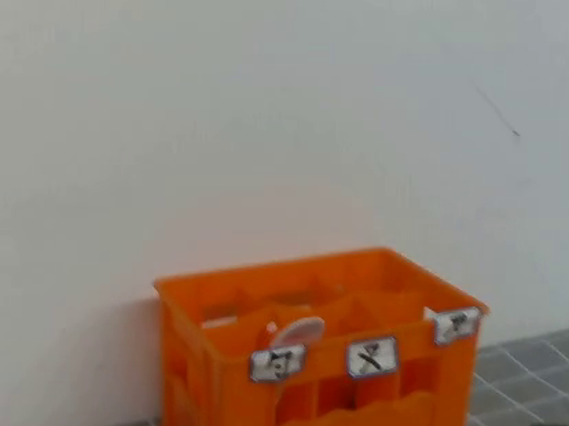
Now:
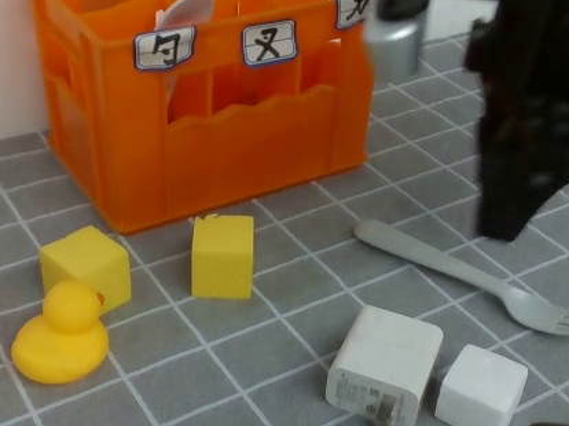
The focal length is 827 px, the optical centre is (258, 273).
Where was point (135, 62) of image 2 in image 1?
[250, 375]
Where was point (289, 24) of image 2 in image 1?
[390, 340]
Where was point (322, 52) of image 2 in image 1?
[419, 363]
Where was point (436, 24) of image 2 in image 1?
[527, 324]
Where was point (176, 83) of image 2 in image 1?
[284, 390]
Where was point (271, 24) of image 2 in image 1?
[373, 340]
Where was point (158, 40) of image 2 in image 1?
[272, 356]
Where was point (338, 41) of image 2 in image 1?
[435, 354]
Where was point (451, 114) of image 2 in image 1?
[546, 415]
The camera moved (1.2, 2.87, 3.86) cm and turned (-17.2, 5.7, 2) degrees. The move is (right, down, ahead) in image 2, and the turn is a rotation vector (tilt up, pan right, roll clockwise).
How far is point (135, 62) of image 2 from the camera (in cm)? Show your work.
Match in image 1: (250, 375)
Lens distortion: small
Corrected for the turn = (250, 375) rotated by (17.2, -5.7, -2) degrees = (166, 126)
Disparity in y = 126 - 62 = 64 px
Pixels from centre = 126 - 273 = -147 px
Depth = (focal length · move down - pixels from centre · move ahead) / disparity = (827 · 2.87 - (-147) · 3.86) / 64 = (2373.49 - (-567.42)) / 64 = 2940.91 / 64 = 46.0 cm
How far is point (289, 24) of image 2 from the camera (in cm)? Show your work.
Match in image 1: (390, 340)
Lens distortion: small
Corrected for the turn = (390, 340) rotated by (17.2, -5.7, -2) degrees = (306, 86)
Disparity in y = 86 - 24 = 62 px
Pixels from centre = 86 - 273 = -187 px
Depth = (focal length · move down - pixels from centre · move ahead) / disparity = (827 · 2.87 - (-187) · 3.86) / 62 = (2373.49 - (-721.82)) / 62 = 3095.31 / 62 = 49.9 cm
